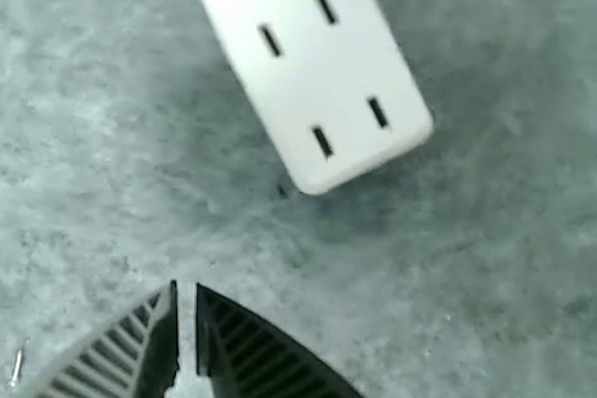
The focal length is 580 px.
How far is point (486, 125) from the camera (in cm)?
12.8
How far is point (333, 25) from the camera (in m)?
0.109
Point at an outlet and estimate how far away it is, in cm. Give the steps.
Location: (306, 40)
Endpoints: (235, 72), (376, 1)
Size in the image = sqrt((376 - 235)^2 + (72 - 1)^2) = 158 px
True size: about 2.9 cm
Depth = focal length * true size / size in the image = 580 * 2.9 / 158 = 10.6 cm
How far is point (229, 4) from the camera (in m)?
0.111
